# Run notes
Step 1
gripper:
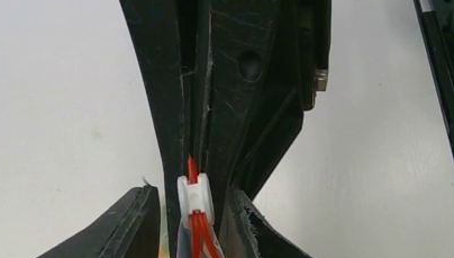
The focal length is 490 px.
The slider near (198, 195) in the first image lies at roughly 168 mm from the camera.
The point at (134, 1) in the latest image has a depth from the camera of 155 mm.
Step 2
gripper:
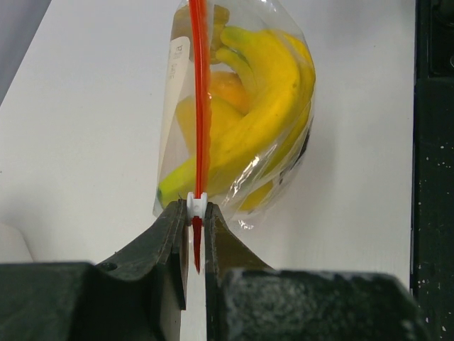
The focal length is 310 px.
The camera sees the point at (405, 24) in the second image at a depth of 456 mm.
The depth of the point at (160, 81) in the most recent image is 507 mm.
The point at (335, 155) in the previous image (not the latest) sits 458 mm from the camera.
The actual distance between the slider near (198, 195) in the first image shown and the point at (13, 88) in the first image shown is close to 500 mm.
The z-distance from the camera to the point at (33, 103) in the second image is 549 mm.
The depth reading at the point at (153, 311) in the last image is 49 mm.
